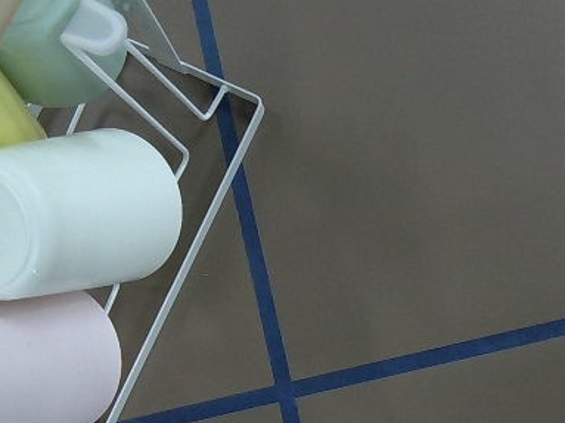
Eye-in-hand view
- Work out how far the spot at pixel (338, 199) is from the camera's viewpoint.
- 420 mm
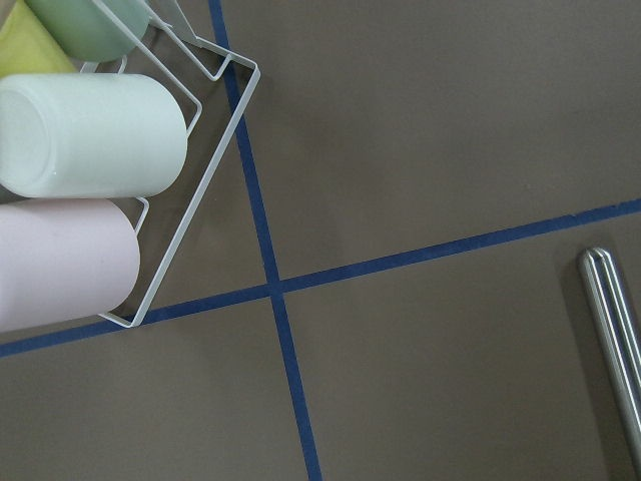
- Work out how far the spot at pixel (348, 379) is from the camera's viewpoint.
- 353 mm
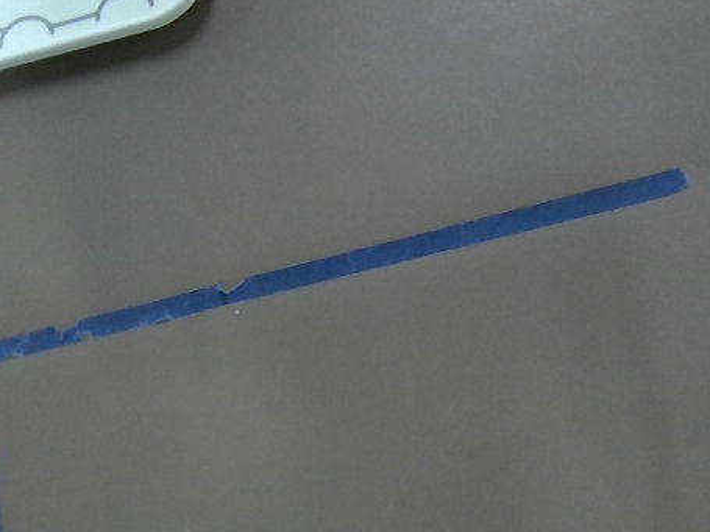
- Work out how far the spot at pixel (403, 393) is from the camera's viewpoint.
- 297 mm
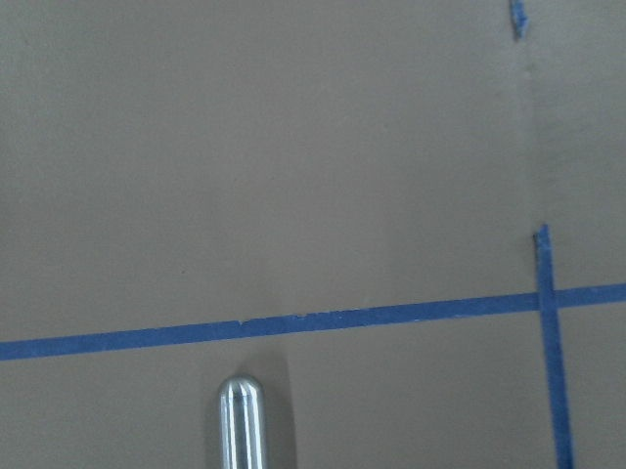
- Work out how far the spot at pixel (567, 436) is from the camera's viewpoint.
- 243 mm
